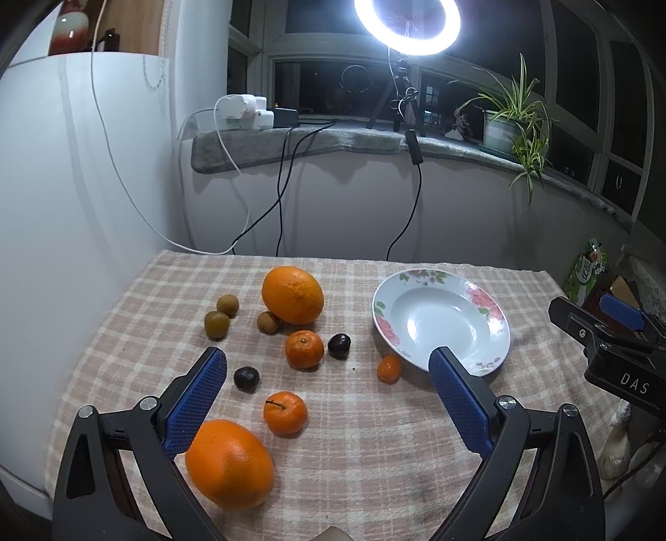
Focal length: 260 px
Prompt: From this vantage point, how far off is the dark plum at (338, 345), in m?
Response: 0.258 metres

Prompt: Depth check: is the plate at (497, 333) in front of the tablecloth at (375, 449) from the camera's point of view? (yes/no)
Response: no

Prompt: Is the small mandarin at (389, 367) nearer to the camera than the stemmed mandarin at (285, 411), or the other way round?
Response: the stemmed mandarin

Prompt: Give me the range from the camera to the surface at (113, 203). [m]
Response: 0.282 metres

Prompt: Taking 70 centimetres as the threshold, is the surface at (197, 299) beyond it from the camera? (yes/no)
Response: no

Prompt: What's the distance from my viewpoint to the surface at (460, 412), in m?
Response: 0.071 metres

